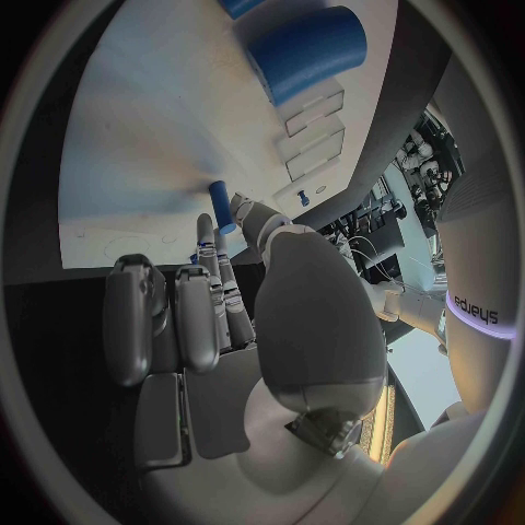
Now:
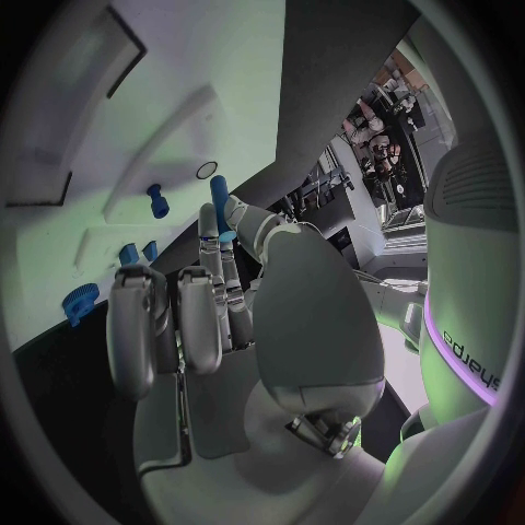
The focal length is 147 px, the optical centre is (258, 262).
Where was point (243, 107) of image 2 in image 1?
[342, 163]
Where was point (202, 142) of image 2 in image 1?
[325, 176]
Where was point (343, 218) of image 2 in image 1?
[393, 244]
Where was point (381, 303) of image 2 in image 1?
[419, 310]
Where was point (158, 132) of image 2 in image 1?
[315, 168]
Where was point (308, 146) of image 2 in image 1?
[366, 178]
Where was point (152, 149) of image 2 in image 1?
[311, 174]
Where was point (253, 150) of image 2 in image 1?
[338, 181]
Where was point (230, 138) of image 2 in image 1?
[333, 175]
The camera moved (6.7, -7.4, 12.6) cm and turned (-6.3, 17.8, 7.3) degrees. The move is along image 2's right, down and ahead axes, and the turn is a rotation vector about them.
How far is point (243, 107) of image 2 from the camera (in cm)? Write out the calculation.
Same point in image 1: (342, 163)
Lens distortion: too large to triangulate
Depth by eye: about 8.8 cm
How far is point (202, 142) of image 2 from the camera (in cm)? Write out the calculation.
Same point in image 1: (325, 176)
Lens distortion: too large to triangulate
Depth by eye: about 9.1 cm
